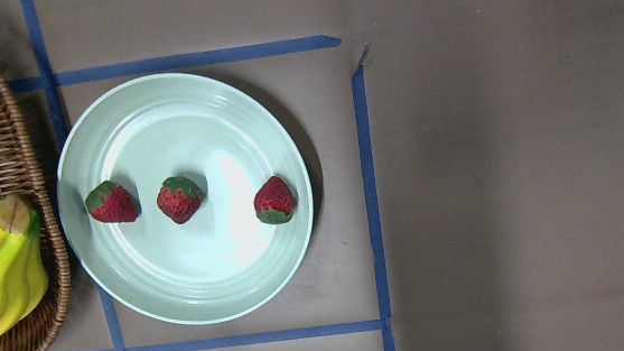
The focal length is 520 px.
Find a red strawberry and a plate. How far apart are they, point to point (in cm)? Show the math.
Red strawberry: pixel (110, 203), depth ≈ 39.1 cm
Plate: pixel (210, 269), depth ≈ 43.3 cm
Difference in the image plane ≈ 8.2 cm
Depth difference = 43.3 − 39.1 = 4.2 cm
Distance = √(difference in the image plane² + depth difference²) = √(8.2² + 4.2²) = 9.2 cm
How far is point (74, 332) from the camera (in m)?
0.451
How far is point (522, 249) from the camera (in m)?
0.434
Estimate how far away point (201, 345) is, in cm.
45.5
